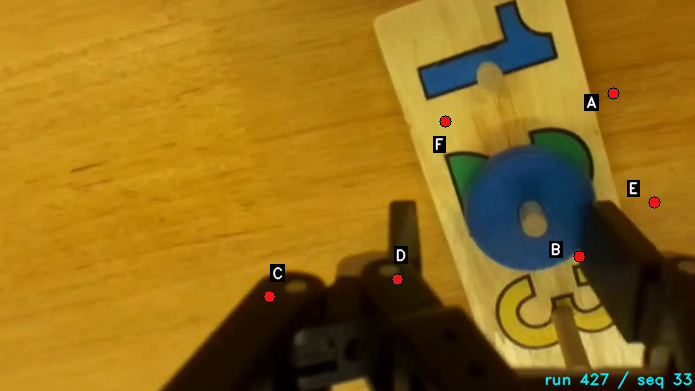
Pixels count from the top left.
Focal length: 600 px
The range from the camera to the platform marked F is 18.8 cm.
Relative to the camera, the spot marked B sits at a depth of 18.8 cm.
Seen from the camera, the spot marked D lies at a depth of 12.1 cm.
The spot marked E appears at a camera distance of 18.6 cm.
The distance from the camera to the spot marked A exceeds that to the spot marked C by 6.3 cm.
